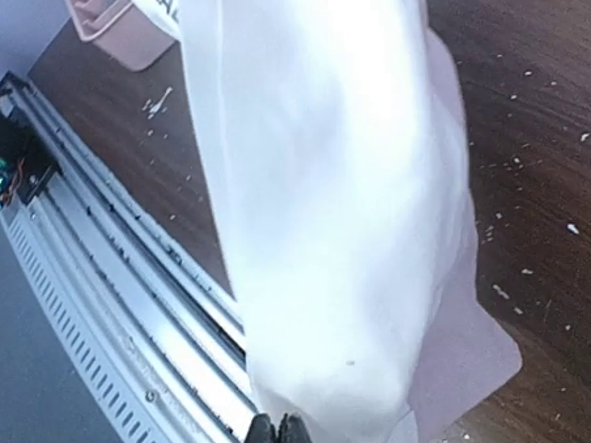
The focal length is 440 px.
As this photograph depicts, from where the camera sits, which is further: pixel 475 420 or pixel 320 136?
pixel 475 420

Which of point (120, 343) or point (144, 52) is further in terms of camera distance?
point (144, 52)

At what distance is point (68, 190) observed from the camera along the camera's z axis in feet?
1.496

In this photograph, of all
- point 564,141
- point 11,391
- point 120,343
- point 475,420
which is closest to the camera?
point 475,420

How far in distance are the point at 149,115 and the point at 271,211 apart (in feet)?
1.230

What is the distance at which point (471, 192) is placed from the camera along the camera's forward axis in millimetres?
289

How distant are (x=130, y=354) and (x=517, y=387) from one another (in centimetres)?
29.8

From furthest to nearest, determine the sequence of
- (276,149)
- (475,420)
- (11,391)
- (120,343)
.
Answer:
(11,391), (120,343), (475,420), (276,149)

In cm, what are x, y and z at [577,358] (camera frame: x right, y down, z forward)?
(17.5, 8.7, 23.0)

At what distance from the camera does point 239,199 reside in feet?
0.352

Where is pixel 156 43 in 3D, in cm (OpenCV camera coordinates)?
(-15.2, -19.4, 44.3)

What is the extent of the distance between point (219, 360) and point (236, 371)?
1.8 centimetres

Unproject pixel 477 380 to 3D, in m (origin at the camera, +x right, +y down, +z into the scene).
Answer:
(0.111, 0.097, 0.244)

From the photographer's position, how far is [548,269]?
0.254 m

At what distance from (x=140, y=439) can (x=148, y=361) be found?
0.068 meters

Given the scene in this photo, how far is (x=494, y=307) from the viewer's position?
0.856 feet

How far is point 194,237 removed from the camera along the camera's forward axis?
0.366m

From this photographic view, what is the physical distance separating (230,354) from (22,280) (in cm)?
28.8

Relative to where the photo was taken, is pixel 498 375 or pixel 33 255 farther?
pixel 33 255

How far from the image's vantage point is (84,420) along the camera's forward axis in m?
0.347

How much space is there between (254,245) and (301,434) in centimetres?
4.7

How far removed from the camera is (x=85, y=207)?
1.425ft

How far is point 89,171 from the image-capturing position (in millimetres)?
449
